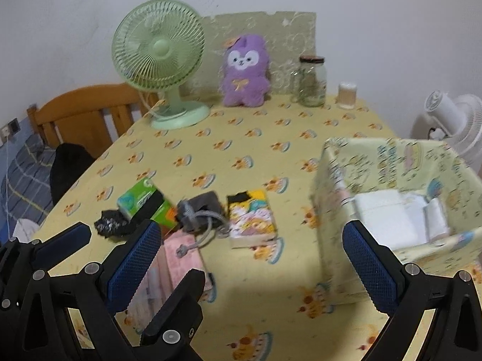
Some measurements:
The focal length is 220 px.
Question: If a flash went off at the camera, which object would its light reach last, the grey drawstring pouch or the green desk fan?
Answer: The green desk fan.

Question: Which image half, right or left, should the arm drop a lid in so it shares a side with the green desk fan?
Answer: Left.

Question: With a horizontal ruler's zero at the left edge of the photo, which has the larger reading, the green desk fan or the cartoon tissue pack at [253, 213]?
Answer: The cartoon tissue pack.

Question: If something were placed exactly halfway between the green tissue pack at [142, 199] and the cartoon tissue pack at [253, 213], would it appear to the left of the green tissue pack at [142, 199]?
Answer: No.

